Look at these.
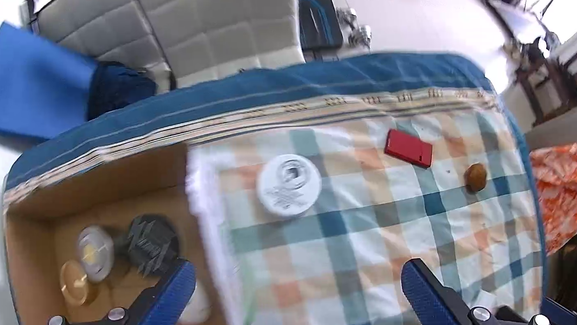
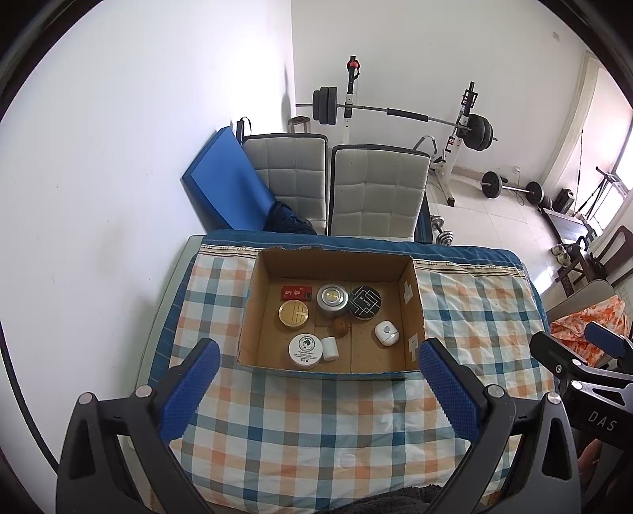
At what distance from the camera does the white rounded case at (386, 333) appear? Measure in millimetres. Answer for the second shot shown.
Maybe 491 mm.

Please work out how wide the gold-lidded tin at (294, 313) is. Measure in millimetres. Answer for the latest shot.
I'd say 65 mm.

